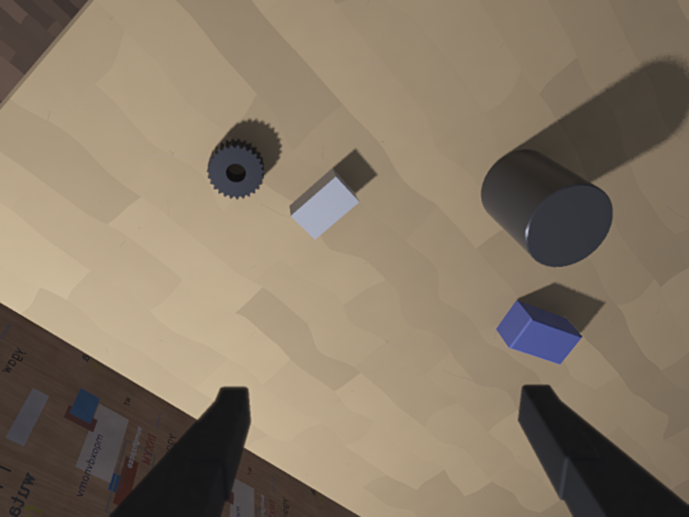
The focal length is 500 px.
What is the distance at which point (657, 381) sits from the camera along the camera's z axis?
43.3 cm

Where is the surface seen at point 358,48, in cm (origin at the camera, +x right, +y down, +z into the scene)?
(0.7, -11.2, 26.6)

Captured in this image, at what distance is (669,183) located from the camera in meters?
0.337

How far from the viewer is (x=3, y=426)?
1.963ft

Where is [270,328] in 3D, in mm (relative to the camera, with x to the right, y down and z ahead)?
(-51, 49, 344)

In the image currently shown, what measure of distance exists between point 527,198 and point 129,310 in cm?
25.1

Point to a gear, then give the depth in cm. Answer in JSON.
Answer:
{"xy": [231, 179], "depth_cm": 27.8}

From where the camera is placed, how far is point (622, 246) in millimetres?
356

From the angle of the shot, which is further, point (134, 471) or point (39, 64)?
point (134, 471)

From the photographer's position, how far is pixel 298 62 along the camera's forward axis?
264 millimetres

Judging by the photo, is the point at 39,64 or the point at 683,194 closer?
the point at 39,64

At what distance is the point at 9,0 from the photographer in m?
0.877

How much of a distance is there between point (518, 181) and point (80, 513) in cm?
63.3

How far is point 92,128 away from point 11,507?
1.640 ft

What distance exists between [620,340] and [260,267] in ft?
0.967

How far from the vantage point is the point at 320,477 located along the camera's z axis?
0.426 metres

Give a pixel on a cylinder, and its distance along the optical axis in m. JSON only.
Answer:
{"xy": [546, 208], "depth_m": 0.258}

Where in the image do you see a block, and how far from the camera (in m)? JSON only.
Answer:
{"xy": [323, 204], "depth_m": 0.289}

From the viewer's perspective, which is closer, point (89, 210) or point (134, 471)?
point (89, 210)

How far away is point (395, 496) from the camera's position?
17.87 inches
